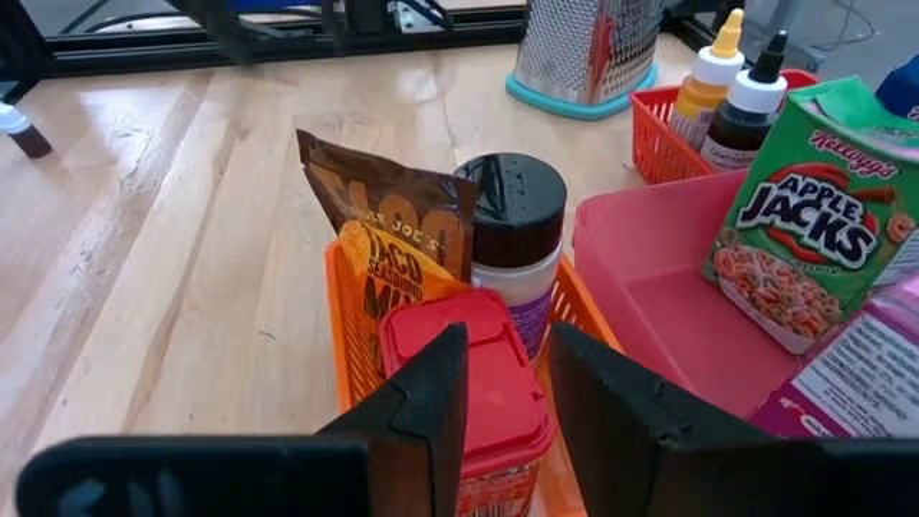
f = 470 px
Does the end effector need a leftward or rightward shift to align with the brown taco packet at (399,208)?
left
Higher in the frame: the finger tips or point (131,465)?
The finger tips
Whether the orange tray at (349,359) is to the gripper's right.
No
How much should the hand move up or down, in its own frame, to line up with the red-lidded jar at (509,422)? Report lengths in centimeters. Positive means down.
3.9
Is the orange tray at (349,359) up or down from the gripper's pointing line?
down
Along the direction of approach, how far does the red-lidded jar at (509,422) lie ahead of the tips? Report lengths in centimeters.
1.8
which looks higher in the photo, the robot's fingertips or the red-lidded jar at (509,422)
The robot's fingertips
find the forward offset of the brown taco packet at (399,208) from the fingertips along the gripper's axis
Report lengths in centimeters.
7.1
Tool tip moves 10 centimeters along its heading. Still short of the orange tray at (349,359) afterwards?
No
